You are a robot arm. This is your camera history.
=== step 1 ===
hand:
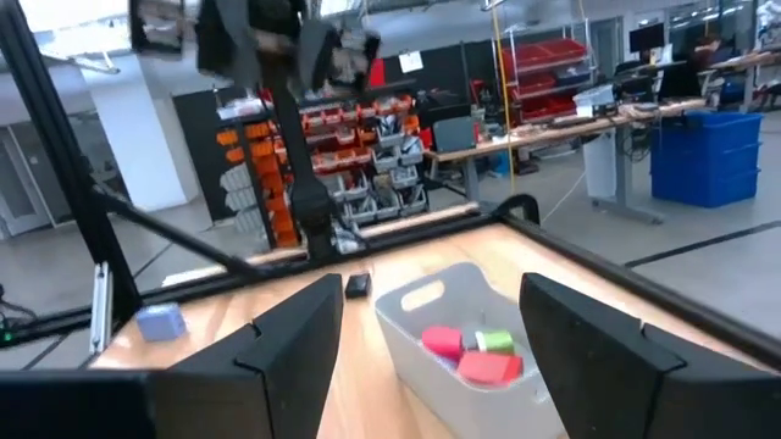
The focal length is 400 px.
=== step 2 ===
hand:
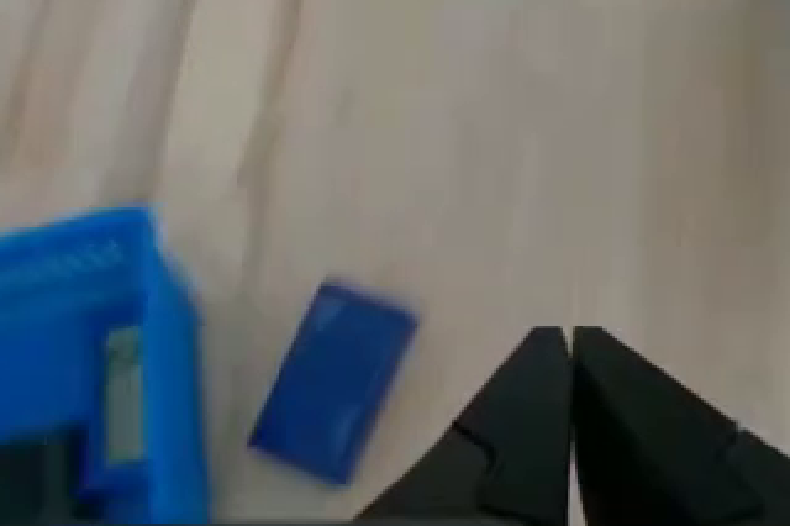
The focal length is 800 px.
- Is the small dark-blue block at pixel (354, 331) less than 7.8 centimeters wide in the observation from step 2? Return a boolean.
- True
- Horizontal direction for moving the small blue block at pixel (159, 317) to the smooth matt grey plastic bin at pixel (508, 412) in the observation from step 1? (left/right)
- Right.
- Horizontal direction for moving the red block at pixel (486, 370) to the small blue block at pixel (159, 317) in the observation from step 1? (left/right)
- Left.
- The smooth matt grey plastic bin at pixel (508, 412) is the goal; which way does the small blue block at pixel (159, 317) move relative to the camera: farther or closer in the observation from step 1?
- Closer.
